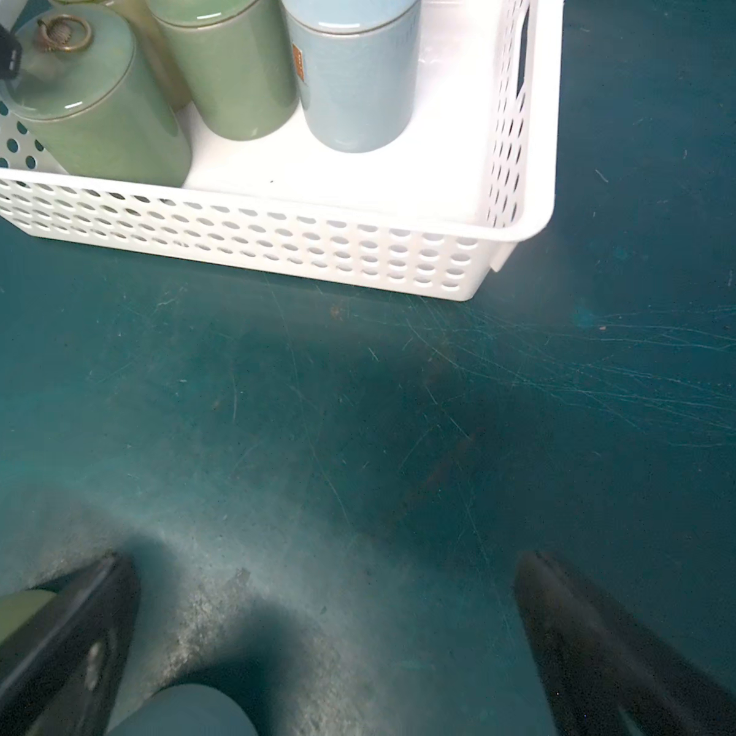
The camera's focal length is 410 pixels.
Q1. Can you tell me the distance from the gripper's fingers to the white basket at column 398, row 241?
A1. Around 15.1 cm.

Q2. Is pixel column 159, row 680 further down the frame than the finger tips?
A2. Yes.

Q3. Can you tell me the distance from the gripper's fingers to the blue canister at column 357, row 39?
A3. Around 24.1 cm.

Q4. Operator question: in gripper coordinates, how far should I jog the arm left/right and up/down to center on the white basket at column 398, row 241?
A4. 3.8 cm to the right, then 4.4 cm up.

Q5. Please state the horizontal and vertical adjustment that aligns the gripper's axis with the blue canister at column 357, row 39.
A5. 1.9 cm to the right, then 12.9 cm up.

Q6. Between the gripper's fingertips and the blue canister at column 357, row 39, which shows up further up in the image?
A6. The blue canister at column 357, row 39.

